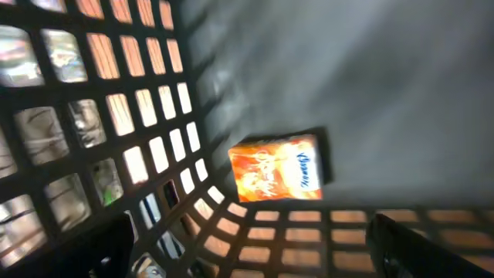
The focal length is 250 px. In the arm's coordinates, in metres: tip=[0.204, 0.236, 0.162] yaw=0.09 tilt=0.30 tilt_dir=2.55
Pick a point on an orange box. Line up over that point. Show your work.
Orange box: at (275, 167)
Spot straight below the gripper: (282, 142)
Offset right in the image ≈ -0.004 m
Offset up in the image ≈ -0.020 m
Image right, in the arm's axes = (cos(yaw), sin(yaw)) = (cos(0.09), sin(0.09)) = (0.996, 0.090)
Image up, in the arm's axes = (-sin(yaw), cos(yaw)) = (-0.090, 0.996)
Move = offset right × image right + offset up × image up = -0.004 × (0.996, 0.090) + (-0.020) × (-0.090, 0.996) = (-0.002, -0.020) m
New position = tip + move = (0.204, 0.236) + (-0.002, -0.020) = (0.202, 0.216) m
Distance to move = √((-0.002)² + (-0.020)²) = 0.02010 m
Lined up before moving (within 0.02 m)? 0.02010 ≥ 0.02, so no
